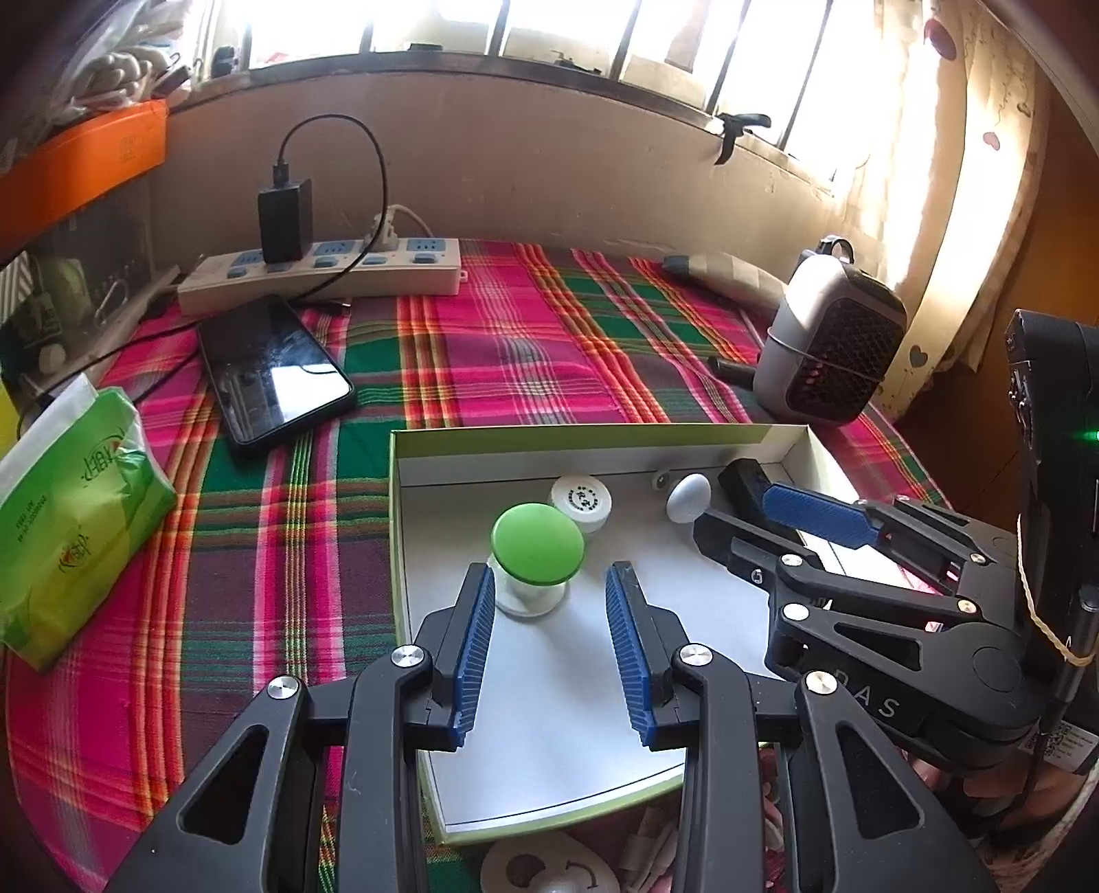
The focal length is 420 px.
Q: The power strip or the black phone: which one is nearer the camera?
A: black phone
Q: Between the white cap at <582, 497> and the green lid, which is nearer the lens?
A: green lid
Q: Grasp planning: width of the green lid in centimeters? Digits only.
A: 3.3
